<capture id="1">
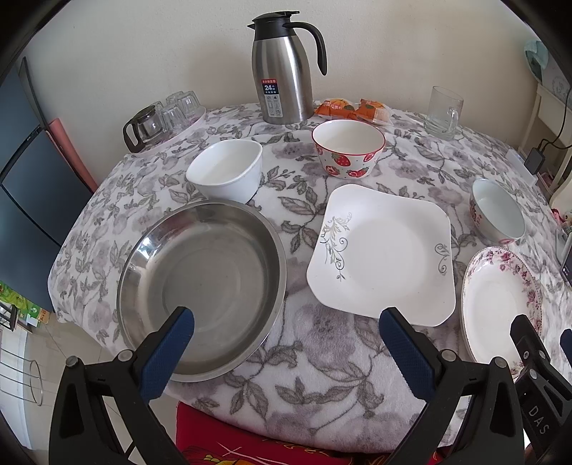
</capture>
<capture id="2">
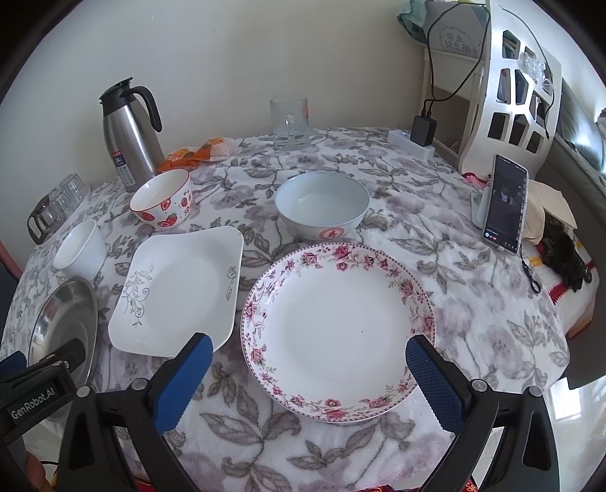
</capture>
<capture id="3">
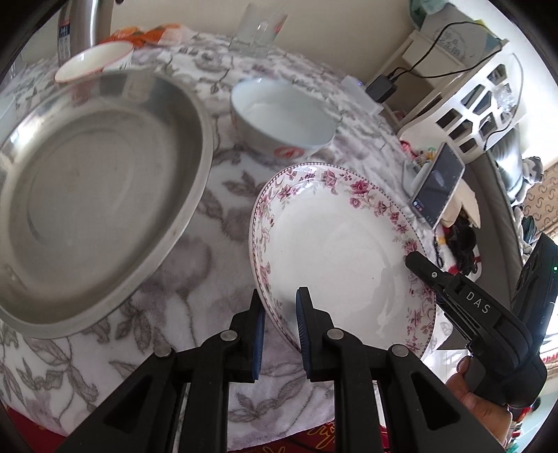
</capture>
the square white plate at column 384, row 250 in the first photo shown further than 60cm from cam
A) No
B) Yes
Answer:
A
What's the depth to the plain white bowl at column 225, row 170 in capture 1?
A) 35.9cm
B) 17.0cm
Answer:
A
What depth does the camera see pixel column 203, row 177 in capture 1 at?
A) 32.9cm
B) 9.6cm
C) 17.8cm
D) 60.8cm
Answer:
A
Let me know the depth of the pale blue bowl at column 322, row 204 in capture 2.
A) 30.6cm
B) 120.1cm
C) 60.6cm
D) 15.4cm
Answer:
A
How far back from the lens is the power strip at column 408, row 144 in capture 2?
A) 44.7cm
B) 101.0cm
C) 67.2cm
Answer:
A
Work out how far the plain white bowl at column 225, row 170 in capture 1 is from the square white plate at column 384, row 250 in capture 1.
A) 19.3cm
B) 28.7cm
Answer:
B
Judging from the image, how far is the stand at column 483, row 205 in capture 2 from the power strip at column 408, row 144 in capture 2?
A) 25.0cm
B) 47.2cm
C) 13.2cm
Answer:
A
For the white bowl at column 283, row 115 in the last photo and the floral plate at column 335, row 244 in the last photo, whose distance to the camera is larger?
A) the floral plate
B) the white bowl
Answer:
B
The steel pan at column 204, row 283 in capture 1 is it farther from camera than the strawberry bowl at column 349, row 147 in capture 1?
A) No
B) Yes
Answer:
A
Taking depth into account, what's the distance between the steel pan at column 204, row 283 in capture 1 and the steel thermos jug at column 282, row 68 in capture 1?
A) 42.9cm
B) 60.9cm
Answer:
A
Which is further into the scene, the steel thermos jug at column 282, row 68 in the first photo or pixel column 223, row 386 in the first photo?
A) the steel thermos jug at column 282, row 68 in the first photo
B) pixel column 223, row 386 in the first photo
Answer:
A
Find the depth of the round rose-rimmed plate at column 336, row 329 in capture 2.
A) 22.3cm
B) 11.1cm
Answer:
A
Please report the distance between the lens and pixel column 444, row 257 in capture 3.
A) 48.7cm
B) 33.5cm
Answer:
B
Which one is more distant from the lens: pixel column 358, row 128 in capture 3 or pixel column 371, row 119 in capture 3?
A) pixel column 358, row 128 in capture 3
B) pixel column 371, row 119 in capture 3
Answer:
B
